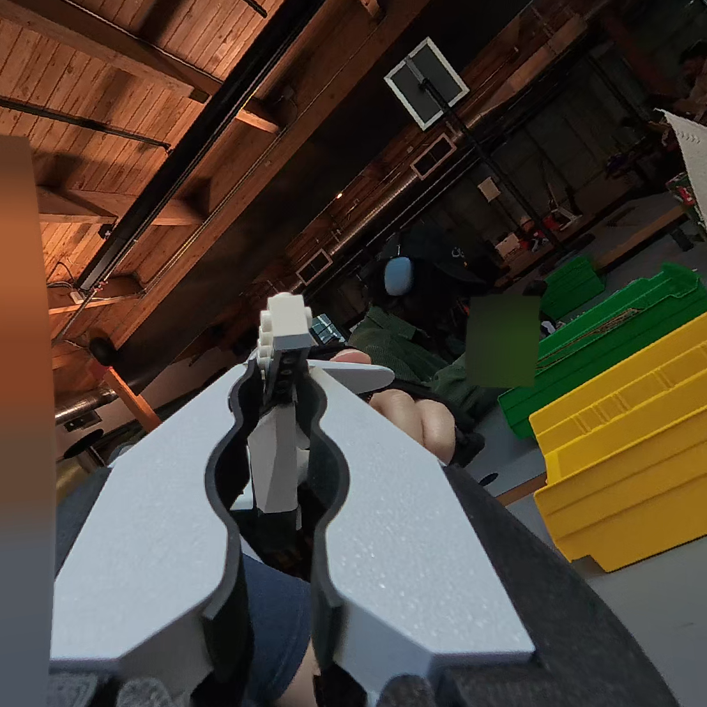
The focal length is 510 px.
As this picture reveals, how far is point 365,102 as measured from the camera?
5.085 metres

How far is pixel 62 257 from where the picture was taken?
179.65 inches

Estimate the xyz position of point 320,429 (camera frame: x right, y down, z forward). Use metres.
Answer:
(-0.008, 0.016, 0.103)

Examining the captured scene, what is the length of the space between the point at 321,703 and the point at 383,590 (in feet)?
1.361

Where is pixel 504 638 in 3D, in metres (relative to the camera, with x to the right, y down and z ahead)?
(0.019, 0.037, 0.066)

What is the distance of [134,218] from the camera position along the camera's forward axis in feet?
13.769

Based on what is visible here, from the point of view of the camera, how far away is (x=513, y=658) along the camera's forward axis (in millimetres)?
64

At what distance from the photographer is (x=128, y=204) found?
4668mm

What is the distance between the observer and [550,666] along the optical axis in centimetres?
6.3

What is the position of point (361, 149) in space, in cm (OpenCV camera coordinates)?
(0.6, -190.3, 519.1)

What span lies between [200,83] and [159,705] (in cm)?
443.3

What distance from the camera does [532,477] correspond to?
2.405 feet

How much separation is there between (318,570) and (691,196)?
116.0 centimetres

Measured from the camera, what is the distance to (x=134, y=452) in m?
0.092

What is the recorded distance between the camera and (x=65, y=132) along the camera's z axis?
3.538m
